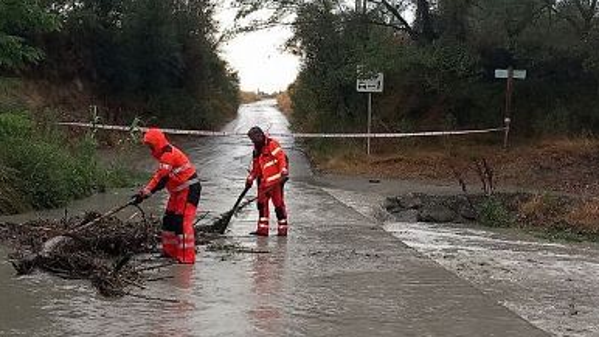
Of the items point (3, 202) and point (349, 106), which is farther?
point (349, 106)

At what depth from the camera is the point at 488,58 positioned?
89.1 ft

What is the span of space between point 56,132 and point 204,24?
73.0ft

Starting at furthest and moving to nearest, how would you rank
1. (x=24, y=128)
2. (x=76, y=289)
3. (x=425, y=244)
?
(x=24, y=128) → (x=425, y=244) → (x=76, y=289)

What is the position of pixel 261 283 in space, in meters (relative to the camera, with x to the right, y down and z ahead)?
(-0.40, 1.22, 9.46)

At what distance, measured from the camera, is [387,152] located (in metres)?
26.0

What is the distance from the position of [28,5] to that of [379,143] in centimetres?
1301

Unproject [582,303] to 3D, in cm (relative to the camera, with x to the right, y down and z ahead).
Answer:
(300, 143, 911)

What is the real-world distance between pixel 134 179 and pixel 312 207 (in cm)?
506

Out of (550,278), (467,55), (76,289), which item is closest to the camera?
(76,289)

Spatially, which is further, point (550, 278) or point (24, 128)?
point (24, 128)

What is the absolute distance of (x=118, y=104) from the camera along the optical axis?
3450cm

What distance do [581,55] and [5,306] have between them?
21.5m

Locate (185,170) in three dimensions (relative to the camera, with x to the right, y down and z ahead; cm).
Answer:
(-137, 1, 1070)

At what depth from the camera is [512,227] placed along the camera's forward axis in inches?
636

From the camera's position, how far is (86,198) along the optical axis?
17.0 m

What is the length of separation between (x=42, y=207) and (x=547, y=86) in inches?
689

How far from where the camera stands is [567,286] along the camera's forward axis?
10.1 m

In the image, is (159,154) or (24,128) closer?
(159,154)

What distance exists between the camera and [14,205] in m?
14.6

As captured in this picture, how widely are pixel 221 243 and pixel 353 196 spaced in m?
7.61

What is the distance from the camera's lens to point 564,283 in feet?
33.6

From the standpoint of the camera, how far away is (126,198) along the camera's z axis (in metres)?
17.1
